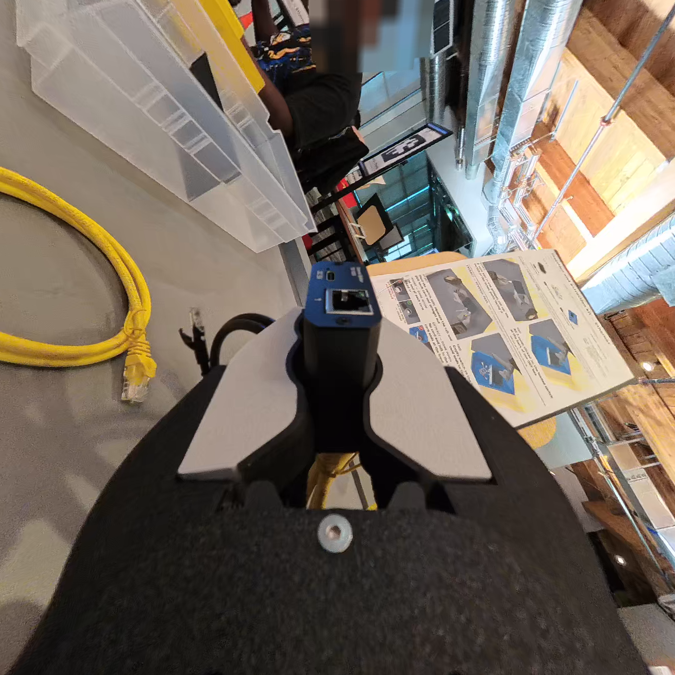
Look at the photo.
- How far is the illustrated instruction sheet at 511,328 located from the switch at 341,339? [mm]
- About 490 mm apart.
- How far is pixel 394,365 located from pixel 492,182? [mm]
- About 5639 mm apart.
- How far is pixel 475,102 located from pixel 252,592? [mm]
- About 5322 mm apart.
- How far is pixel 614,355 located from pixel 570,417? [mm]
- About 5894 mm apart.
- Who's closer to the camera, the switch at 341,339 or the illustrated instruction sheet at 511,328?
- Going with the switch.
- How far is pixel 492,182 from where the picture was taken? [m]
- Maybe 4.524 m.
